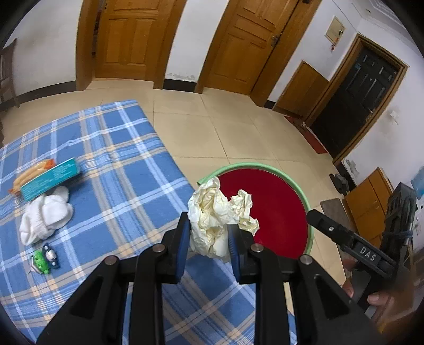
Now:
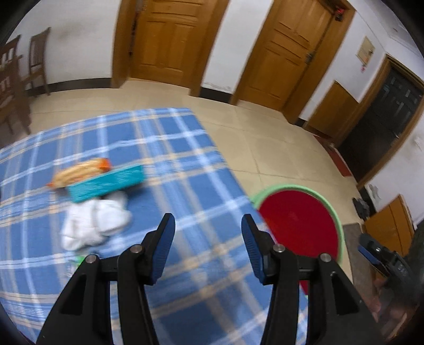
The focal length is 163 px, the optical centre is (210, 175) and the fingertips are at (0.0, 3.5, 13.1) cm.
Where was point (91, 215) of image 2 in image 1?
[39, 211]
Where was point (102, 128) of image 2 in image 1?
[54, 131]
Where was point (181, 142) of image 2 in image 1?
[122, 133]
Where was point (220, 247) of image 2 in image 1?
[153, 232]
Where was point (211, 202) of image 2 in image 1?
[146, 188]
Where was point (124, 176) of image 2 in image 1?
[61, 171]
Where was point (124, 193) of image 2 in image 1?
[64, 187]
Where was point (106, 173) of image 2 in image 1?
[47, 171]
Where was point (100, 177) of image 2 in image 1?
[42, 175]
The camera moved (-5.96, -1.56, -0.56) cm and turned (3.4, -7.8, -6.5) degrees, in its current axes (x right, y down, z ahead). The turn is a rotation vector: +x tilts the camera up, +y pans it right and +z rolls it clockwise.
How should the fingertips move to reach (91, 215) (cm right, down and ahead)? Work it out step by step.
Same point in image 1: (39, 211)
Lens distortion: too large to triangulate
Depth ≈ 12.6 cm
Right of the camera ≈ -11.7 cm
Down from the camera ≈ 4.0 cm
Offset = (right, down, depth) - fingertips = (-11.7, 4.0, 12.6) - (0.0, 3.5, 13.1) = (-11.7, 0.5, -0.5) cm
Is that point where the fingertips would close? no
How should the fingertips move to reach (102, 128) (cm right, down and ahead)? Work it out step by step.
Same point in image 1: (54, 131)
Lens distortion: too large to triangulate
Depth ≈ 24.2 cm
Right of the camera ≈ -19.8 cm
Down from the camera ≈ -8.7 cm
Offset = (right, down, depth) - fingertips = (-19.8, -8.7, 24.2) - (0.0, 3.5, 13.1) = (-19.8, -12.2, 11.1) cm
Is that point where the fingertips would close? no
